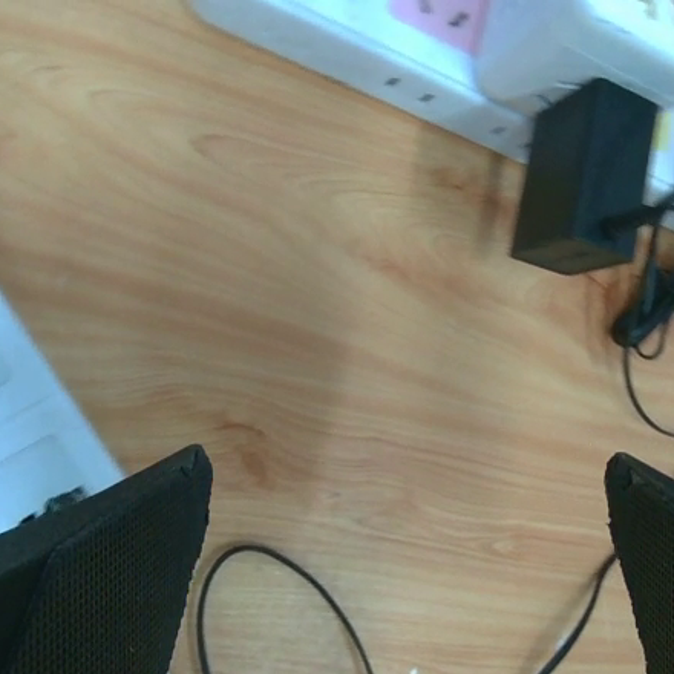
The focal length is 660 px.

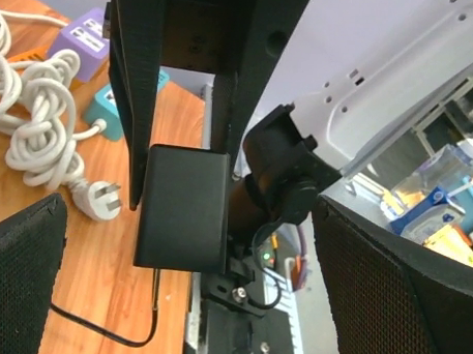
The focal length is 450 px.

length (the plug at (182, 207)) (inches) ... 1.6
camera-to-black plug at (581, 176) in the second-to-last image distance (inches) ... 7.3
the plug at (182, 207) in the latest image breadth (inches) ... 1.2
